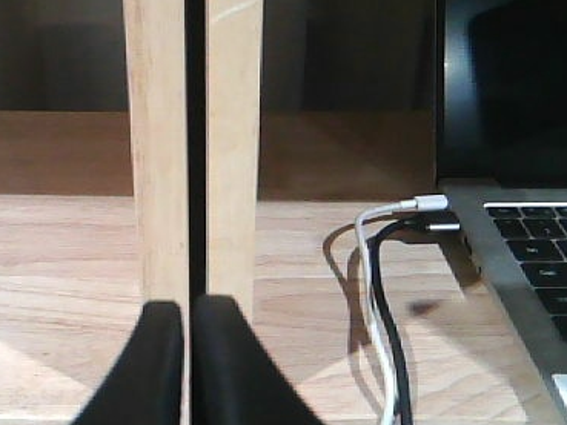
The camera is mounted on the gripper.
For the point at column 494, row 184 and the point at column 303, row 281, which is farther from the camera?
The point at column 494, row 184
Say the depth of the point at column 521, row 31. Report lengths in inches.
About 17.7 inches
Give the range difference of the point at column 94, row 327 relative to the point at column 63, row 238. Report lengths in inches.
About -2.3 inches
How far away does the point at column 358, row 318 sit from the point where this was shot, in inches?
About 14.5 inches
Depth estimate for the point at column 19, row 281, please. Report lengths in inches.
About 14.6 inches
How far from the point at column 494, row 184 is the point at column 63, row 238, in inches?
About 9.7 inches
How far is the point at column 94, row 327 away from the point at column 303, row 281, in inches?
About 4.3 inches
